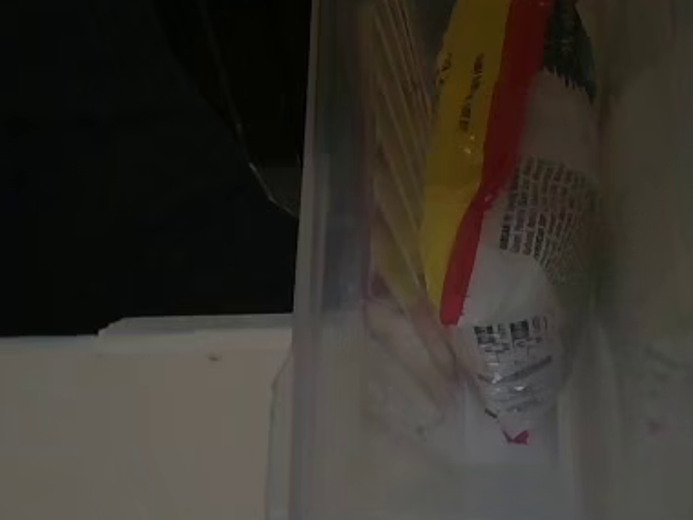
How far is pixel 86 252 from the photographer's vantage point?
1.499 feet

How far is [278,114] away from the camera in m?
0.080

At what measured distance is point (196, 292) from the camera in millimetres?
445

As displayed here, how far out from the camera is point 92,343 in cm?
44.7

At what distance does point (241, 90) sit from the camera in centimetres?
7.6

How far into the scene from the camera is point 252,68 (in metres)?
0.076

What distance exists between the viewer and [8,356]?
45.3 cm
